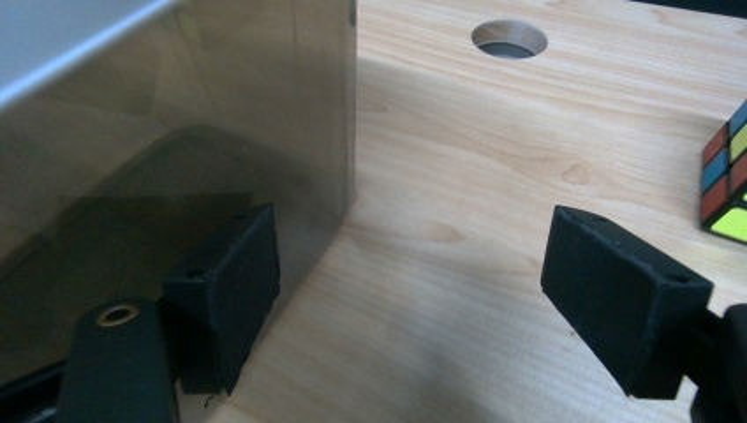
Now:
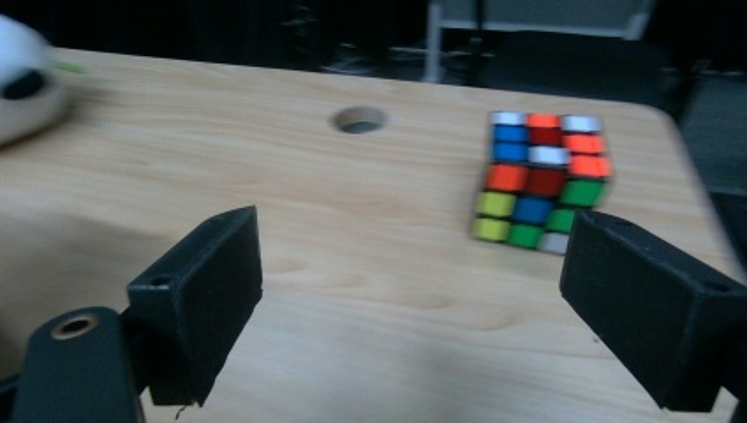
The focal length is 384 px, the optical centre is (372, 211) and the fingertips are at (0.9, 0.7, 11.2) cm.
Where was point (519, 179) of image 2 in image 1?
out of view
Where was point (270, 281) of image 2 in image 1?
[419, 252]
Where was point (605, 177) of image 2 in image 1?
out of view
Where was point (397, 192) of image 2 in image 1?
[575, 148]
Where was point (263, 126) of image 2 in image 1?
[383, 35]
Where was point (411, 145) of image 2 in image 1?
[586, 82]
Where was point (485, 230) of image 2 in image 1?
[724, 220]
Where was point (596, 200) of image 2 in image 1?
out of view
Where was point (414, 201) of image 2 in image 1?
[603, 164]
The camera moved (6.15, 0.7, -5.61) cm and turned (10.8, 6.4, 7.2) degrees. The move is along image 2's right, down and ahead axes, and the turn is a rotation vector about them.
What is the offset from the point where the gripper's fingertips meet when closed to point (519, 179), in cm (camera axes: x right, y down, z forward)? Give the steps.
Match in image 1: out of view, so can't triangulate
Depth by eye ≈ 18.9 cm
Right of the camera = (x − centre x) × depth ÷ focal length = (519 − 372) × 18.9 ÷ 384 = 7.2 cm
Down from the camera = (y − centre y) × depth ÷ focal length = (179 − 211) × 18.9 ÷ 384 = -1.6 cm
Offset = (right, down, depth) − fingertips = (7.2, -1.6, 18.9) − (0.9, 0.7, 11.2) = (6.3, -2.3, 7.7) cm
If I closed now, would that point be between the fingertips? no
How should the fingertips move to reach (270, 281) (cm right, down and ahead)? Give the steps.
Match in image 1: (419, 252)
Lens distortion: small
With the camera's turn undone = (419, 252) rotated by (-10.8, -6.4, -7.2) degrees = (386, 323)
Shift in x = 386 − 270 = 116 px
Pixels from centre = 386 − 372 = 14 px
Depth = (focal length × move right − pixels from centre × move ahead) ÷ shift = (384 × 6.15 − 14 × (-5.61)) ÷ 116 = (2361.6 − (-78.54)) ÷ 116 = 2440.14 ÷ 116 = 21.0 cm
Right of the camera = (x − centre x) × depth ÷ focal length = (270 − 372) × 21.0 ÷ 384 = -5.6 cm
Down from the camera = (y − centre y) × depth ÷ focal length = (281 − 211) × 21.0 ÷ 384 = 3.8 cm
Offset = (right, down, depth) − fingertips = (-5.6, 3.8, 21.0) − (0.9, 0.7, 11.2) = (-6.5, 3.1, 9.8) cm
If I closed now, would that point be between the fingertips? no
